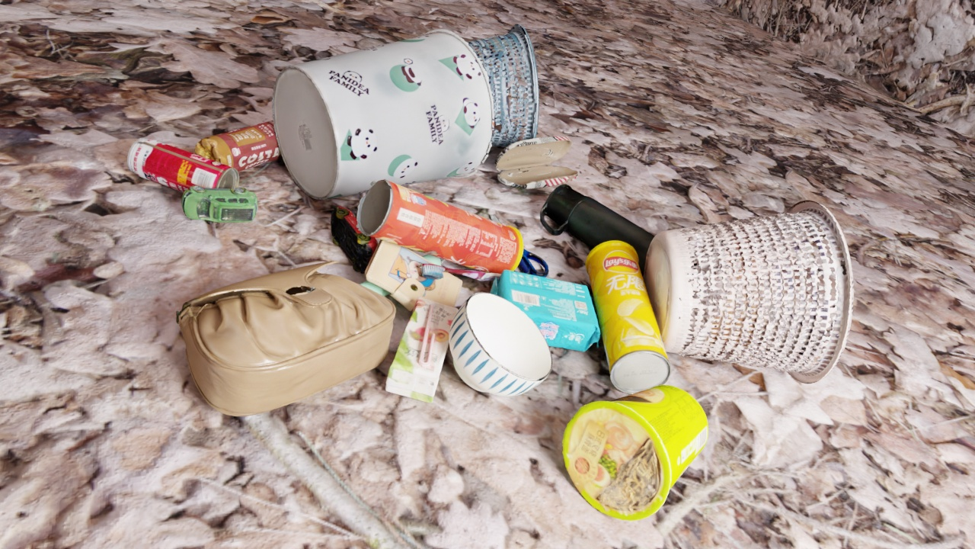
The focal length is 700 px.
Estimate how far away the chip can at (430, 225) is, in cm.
86.7
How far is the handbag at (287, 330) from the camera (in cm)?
69.4
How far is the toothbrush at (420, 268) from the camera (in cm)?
89.0
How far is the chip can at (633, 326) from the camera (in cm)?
86.7
